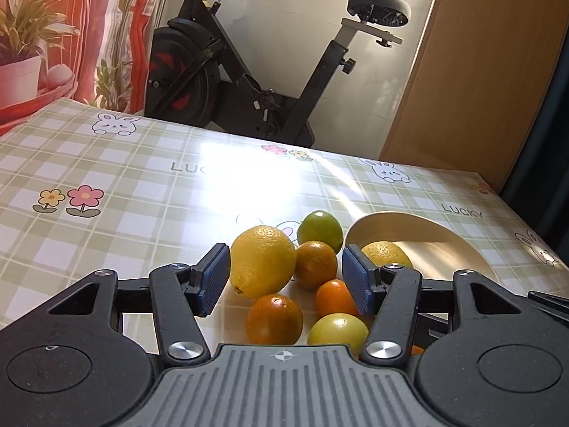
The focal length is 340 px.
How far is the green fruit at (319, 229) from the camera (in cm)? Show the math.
Actual size ≈ 4.3 cm
Edges: (300, 225), (343, 234)
Size in pixels = sqrt((343 - 300)^2 + (234 - 225)^2) = 44 px
Depth = focal length * actual size / size in pixels = 340 * 4.3 / 44 = 33.2 cm
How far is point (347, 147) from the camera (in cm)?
153.9
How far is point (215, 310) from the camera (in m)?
0.244
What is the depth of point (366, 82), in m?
1.394
